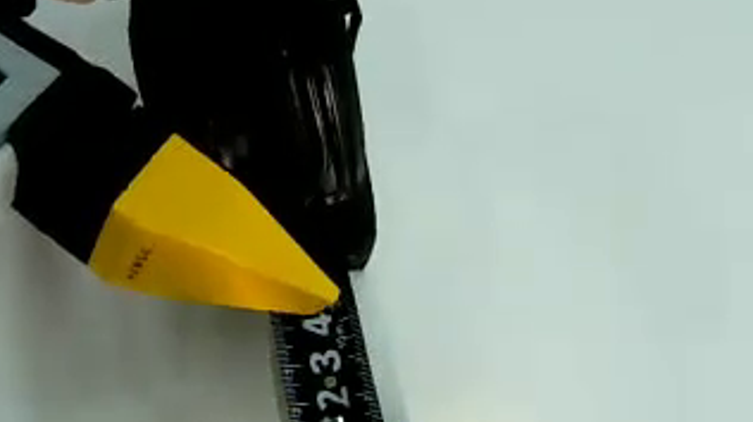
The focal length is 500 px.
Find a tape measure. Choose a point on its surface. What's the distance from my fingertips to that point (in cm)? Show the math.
Where the fingertips would meet: pixel (362, 418), depth ≈ 12.5 cm
Tape measure: pixel (334, 416), depth ≈ 10.6 cm
Ahead = object depth − fingertip depth = 10.6 − 12.5 = -1.9 cm
Right of the fingertips ≈ -0.7 cm
Down from the fingertips ≈ -1.0 cm
Straight-line distance = √(ahead² + right² + down²) = √((-1.9)² + (-0.7)² + (-1.0)²) = 2.3 cm
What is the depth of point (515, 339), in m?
0.134
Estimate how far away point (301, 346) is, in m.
0.113
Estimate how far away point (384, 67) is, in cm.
17.6
